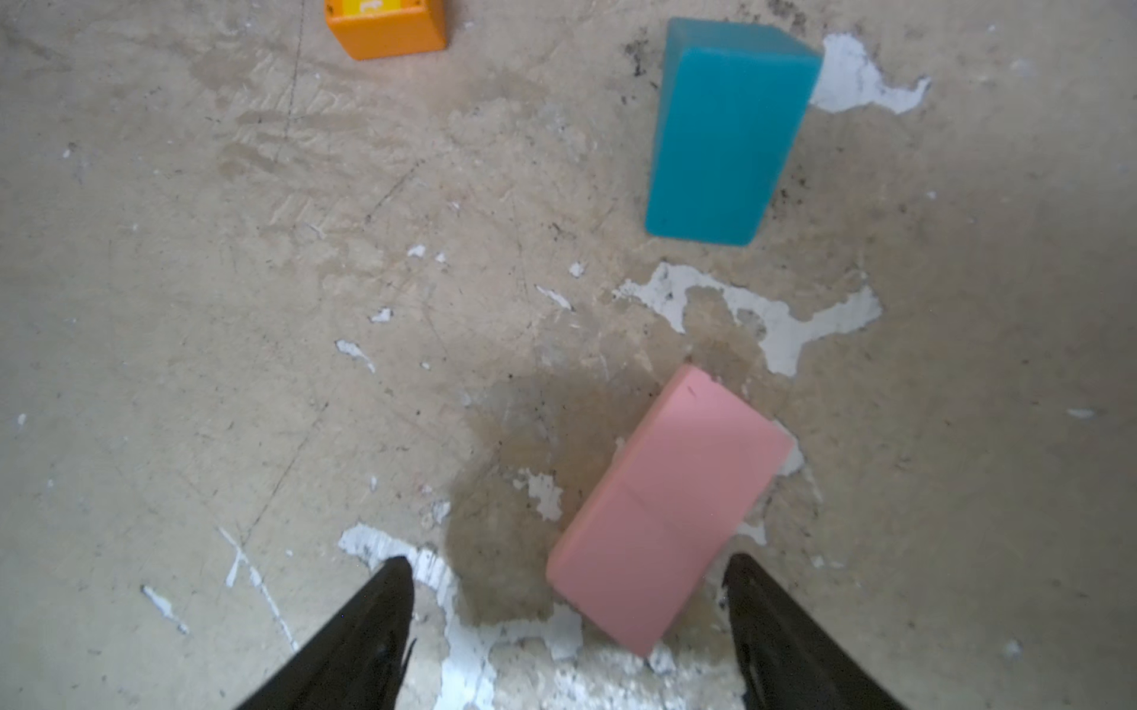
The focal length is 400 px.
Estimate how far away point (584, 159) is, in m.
0.113
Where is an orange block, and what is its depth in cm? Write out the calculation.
Pixel: (376, 28)
Opposite edges: (330, 30), (445, 30)
Size in pixels = 445 − 330 = 115 px
Physical size ≈ 3.0 cm
Depth = focal length × physical size / size in pixels = 400 × 3.0 / 115 = 10.4 cm
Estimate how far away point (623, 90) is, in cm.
11.3
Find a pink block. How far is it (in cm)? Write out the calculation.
Pixel: (700, 460)
Opposite edges: (589, 617), (741, 400)
Size in pixels = √((741 − 589)² + (617 − 400)²) = 265 px
Physical size ≈ 5.9 cm
Depth = focal length × physical size / size in pixels = 400 × 5.9 / 265 = 8.9 cm
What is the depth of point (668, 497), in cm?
9.4
